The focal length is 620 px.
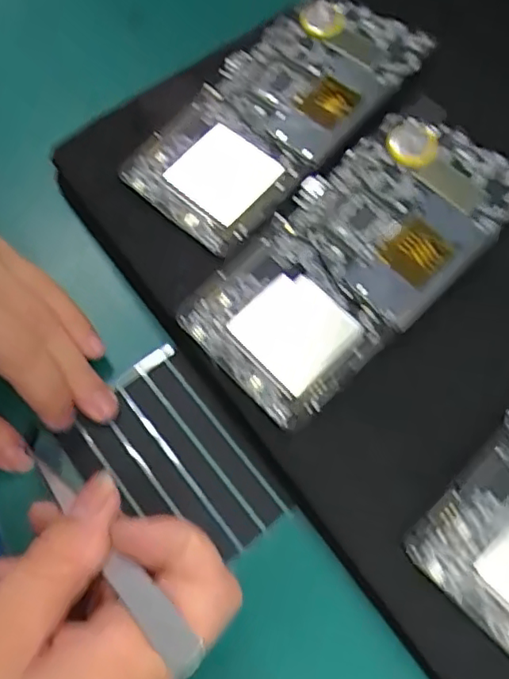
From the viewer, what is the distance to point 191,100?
0.314 metres

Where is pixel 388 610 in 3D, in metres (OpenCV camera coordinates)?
(0.050, 0.102, 0.235)

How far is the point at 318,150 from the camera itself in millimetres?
288

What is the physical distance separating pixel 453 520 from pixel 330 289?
103 mm

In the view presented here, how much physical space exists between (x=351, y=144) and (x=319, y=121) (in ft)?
0.071

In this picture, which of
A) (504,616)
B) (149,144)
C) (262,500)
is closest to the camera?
(504,616)

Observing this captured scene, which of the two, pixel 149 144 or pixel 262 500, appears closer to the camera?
pixel 262 500

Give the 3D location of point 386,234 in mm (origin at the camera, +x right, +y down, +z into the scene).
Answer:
(57, -45, 267)

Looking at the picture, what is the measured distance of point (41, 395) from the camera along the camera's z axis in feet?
0.829

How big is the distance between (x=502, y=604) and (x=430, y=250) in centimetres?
13.8

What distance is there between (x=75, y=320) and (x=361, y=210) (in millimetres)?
136

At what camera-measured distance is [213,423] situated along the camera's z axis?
27.7 centimetres

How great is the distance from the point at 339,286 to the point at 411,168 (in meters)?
0.066

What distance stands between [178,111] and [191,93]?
0.051 feet

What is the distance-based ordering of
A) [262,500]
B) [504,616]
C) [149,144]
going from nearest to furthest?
[504,616]
[262,500]
[149,144]

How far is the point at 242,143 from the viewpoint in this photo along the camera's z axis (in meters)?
0.436

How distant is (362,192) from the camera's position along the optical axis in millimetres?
278

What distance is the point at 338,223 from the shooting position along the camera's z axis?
0.276 meters

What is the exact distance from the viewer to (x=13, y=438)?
0.261m

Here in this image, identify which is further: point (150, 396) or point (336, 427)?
point (150, 396)

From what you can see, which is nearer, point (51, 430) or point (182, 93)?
point (51, 430)

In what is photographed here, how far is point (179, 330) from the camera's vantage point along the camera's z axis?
27.0 cm

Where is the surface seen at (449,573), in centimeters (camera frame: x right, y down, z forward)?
(7.0, 8.4, 22.5)
